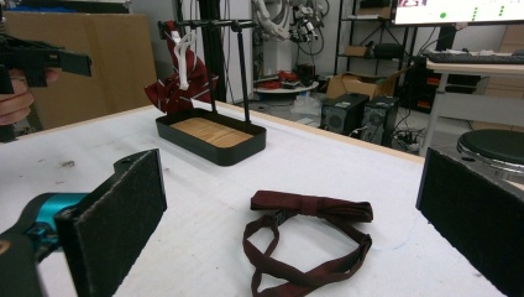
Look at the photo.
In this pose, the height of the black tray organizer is 32 millimetres.
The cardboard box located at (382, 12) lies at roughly 2622 millimetres from the camera.
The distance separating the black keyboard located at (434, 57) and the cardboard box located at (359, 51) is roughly 1714 millimetres.
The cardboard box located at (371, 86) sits 2337 millimetres from the camera.
